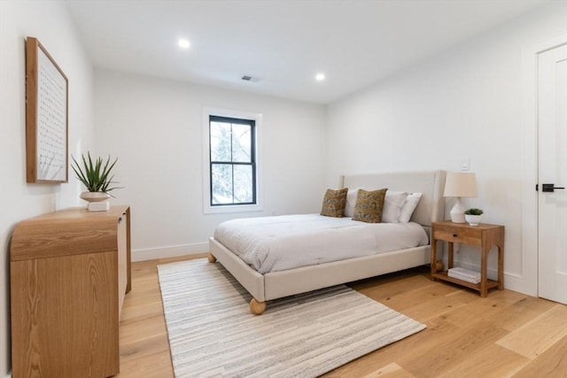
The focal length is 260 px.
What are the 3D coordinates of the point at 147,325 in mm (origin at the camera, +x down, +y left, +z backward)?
(1016, 1013, -1929)

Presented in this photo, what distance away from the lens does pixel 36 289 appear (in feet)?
4.12

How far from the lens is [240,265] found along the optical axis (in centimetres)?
232

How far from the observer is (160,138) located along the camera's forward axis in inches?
146

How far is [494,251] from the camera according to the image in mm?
2609

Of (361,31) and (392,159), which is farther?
(392,159)

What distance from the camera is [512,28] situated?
8.09 feet

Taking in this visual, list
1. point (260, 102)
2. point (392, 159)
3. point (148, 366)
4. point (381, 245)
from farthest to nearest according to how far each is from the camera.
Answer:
point (260, 102)
point (392, 159)
point (381, 245)
point (148, 366)

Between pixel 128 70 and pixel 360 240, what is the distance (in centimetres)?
362

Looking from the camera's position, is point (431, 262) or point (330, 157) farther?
point (330, 157)

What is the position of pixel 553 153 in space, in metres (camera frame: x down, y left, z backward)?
(-0.30, -2.31, -2.22)

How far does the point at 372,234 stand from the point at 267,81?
2643mm

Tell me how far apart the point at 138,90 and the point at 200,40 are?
1408mm

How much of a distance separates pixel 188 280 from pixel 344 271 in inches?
65.4

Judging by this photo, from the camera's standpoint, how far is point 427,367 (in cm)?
144

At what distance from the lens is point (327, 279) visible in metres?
2.30

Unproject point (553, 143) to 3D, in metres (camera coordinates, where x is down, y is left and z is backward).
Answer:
(-0.39, -2.31, -2.22)

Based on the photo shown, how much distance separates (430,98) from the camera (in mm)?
3207

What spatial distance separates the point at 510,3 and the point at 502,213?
6.18 ft

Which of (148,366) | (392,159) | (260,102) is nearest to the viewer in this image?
(148,366)

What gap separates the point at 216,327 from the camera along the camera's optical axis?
1878mm

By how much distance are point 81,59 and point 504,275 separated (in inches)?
190

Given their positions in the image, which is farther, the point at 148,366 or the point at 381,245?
the point at 381,245
